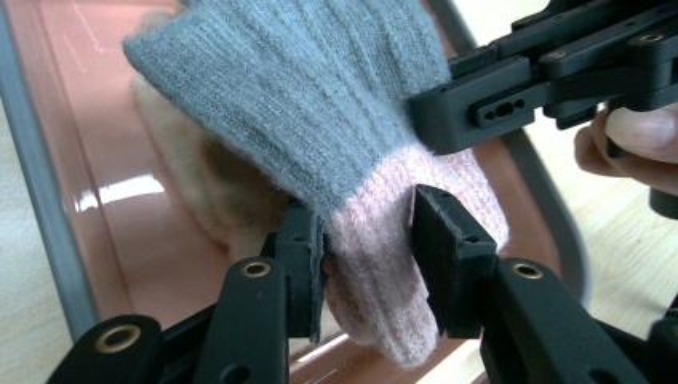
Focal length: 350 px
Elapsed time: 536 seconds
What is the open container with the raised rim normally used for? Holding or storing things.
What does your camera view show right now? A black gripper is holding a grey and pink ribbed knit item over a pinkish bin with a grey rim, while another black gripper-like tool and part of a person's hand appear at the right.
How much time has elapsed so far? So far, 536 seconds have elapsed.
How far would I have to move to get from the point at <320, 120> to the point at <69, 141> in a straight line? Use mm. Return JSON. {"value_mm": 132}
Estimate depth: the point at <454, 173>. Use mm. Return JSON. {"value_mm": 133}
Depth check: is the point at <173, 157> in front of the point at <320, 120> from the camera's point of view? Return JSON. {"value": false}
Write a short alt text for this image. Black gripper jaws pinching a two-tone knitted fabric item above a bin.
